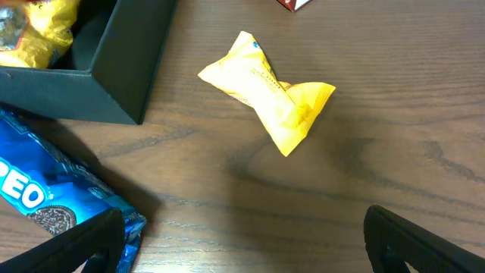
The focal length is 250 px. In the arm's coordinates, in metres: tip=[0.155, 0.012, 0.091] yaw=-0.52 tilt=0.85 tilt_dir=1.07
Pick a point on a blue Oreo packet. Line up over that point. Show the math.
Blue Oreo packet: at (48, 183)
Going straight down, the gripper lands at: (243, 235)
Error right in the picture ≈ -0.134 m
Error up in the picture ≈ 0.031 m
Picture right, in the arm's axes = (cos(yaw), sin(yaw)) = (cos(-0.52), sin(-0.52)) = (0.868, -0.497)
Picture up, in the arm's axes = (-sin(yaw), cos(yaw)) = (0.497, 0.868)
Move = error right × picture right + error up × picture up = -0.134 × (0.868, -0.497) + 0.031 × (0.497, 0.868) = (-0.101, 0.094) m
New position = tip + move = (0.155, 0.012) + (-0.101, 0.094) = (0.054, 0.106) m
Length of the move = √((-0.101)² + 0.094²) = 0.138 m
Lined up before moving (within 0.02 m)? 0.138 ≥ 0.02, so no
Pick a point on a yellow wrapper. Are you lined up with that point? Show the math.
Yellow wrapper: at (286, 105)
Going straight down, the gripper lands at: (243, 235)
Error right in the picture ≈ 0.033 m
Error up in the picture ≈ 0.091 m
Picture right, in the arm's axes = (cos(yaw), sin(yaw)) = (cos(-0.52), sin(-0.52)) = (0.868, -0.497)
Picture up, in the arm's axes = (-sin(yaw), cos(yaw)) = (0.497, 0.868)
Move = error right × picture right + error up × picture up = 0.033 × (0.868, -0.497) + 0.091 × (0.497, 0.868) = (0.074, 0.063) m
New position = tip + move = (0.155, 0.012) + (0.074, 0.063) = (0.229, 0.075) m
Length of the move = √(0.074² + 0.063²) = 0.097 m
Lined up (within 0.02 m)? 0.097 ≥ 0.02, so no
